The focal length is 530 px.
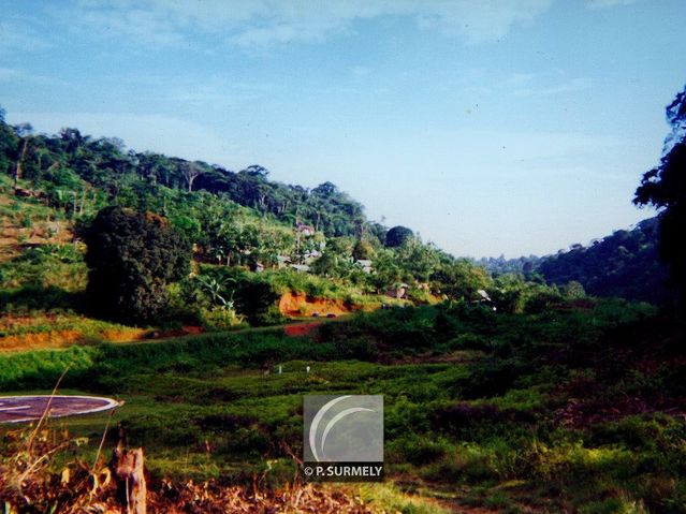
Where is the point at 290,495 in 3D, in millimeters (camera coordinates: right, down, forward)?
(-537, 2434, 5441)

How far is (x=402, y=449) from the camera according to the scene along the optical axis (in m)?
10.6

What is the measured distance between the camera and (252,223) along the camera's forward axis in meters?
61.7

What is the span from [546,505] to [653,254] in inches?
2661

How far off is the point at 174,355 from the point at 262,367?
4586 mm

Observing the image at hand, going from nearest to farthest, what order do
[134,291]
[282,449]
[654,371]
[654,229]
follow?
[282,449], [654,371], [134,291], [654,229]

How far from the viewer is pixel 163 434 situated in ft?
40.8

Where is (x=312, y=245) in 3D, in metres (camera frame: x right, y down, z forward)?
(-3.61, -1.41, 63.97)

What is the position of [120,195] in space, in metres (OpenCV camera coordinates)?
(-26.84, -7.38, 64.40)

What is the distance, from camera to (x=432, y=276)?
208 ft

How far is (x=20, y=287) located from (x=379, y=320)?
22159mm

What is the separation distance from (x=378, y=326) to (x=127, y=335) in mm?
14518

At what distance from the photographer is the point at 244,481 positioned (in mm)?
6329

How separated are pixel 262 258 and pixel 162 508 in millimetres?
46823

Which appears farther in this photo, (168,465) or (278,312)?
(278,312)

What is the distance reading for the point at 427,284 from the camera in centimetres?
6180

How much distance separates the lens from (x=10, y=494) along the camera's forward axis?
4.17 metres

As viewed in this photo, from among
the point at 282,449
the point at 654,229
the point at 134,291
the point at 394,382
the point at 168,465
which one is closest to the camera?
the point at 168,465

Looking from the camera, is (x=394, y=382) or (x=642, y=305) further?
(x=642, y=305)

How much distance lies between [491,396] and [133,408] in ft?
37.4

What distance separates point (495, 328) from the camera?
3383cm

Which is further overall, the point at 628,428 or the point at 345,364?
the point at 345,364

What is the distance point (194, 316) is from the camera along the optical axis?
33.8 metres
